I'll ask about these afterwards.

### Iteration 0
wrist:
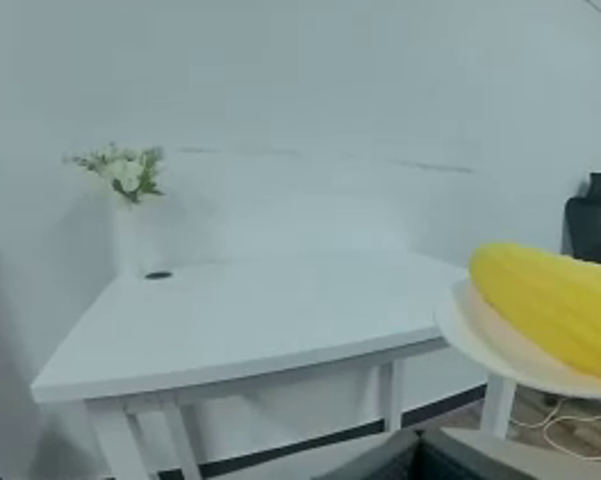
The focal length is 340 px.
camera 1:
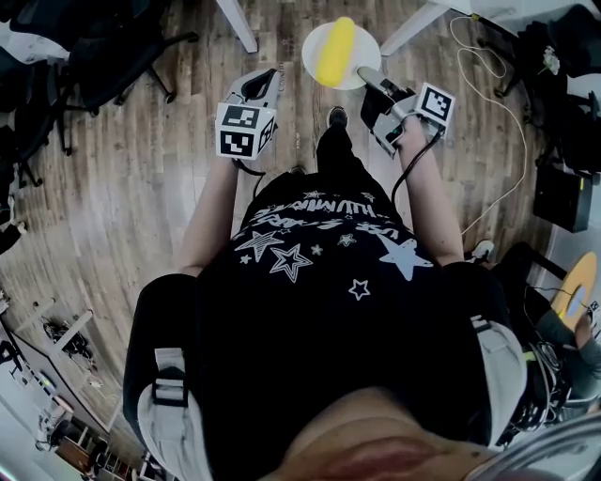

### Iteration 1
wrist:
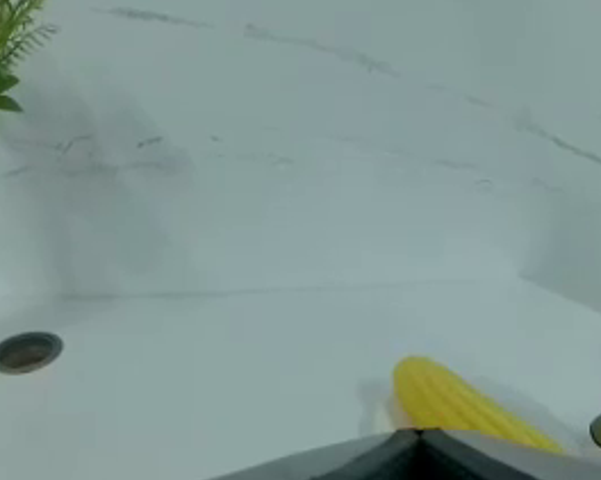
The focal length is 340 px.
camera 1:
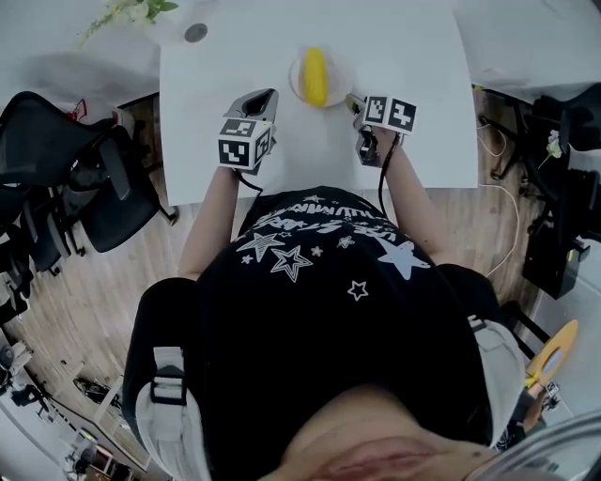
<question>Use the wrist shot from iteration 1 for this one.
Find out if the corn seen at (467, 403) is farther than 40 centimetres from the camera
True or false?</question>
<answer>false</answer>
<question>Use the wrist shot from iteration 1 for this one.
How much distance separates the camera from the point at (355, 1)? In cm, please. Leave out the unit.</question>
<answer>41.2</answer>
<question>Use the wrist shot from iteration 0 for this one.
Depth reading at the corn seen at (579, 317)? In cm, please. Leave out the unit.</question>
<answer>9.9</answer>
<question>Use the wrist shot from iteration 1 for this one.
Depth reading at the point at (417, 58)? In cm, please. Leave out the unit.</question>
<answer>45.6</answer>
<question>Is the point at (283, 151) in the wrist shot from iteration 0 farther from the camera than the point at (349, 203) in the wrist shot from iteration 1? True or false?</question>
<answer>true</answer>
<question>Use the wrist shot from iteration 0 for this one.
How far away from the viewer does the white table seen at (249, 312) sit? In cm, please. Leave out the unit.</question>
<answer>63.3</answer>
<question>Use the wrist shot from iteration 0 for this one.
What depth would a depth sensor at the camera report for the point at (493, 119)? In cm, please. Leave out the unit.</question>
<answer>123.5</answer>
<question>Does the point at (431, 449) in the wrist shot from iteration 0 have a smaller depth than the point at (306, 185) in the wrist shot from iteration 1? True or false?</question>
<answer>true</answer>
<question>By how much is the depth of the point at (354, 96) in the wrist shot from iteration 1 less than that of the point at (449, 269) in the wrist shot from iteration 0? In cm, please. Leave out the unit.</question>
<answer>44.2</answer>
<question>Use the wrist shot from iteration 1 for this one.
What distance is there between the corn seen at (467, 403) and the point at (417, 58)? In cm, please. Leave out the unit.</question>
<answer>46.7</answer>
